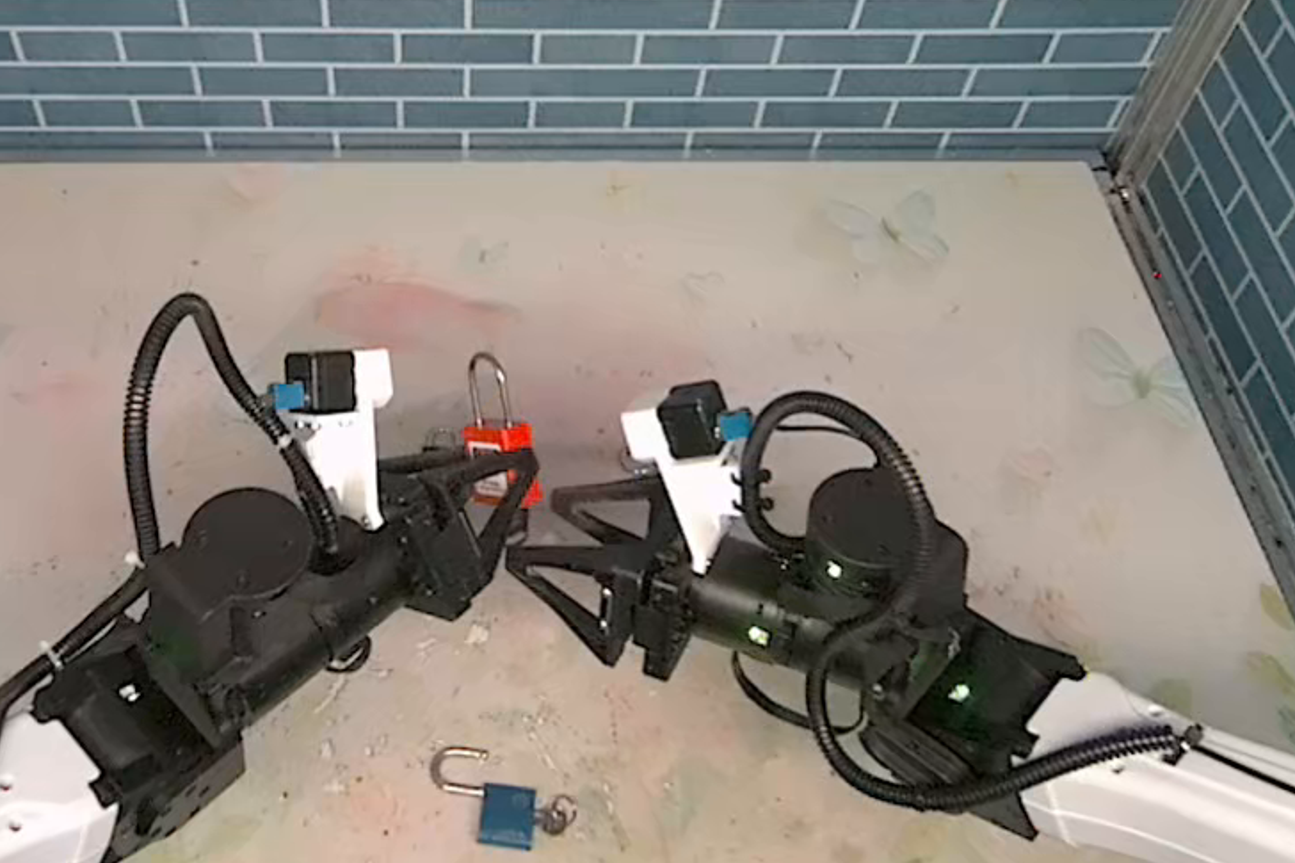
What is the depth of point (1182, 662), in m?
0.92
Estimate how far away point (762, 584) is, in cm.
67.2
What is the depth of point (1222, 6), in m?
1.13
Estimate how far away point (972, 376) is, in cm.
108.5
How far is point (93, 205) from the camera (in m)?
1.22
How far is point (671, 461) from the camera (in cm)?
66.8
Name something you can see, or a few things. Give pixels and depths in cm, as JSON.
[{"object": "blue padlock", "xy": [507, 815], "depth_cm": 84.2}]
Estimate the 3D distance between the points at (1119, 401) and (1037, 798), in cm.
59.2
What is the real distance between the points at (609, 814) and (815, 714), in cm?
26.7
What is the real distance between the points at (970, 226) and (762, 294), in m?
0.23
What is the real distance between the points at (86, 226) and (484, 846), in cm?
65.0
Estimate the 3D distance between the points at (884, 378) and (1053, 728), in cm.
53.7
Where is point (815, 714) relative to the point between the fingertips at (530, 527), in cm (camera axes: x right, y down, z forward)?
13.3, 7.1, -10.4
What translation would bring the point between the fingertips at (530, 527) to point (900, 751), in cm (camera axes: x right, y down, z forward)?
16.5, 7.9, -13.4
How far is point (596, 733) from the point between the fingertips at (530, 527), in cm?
23.3
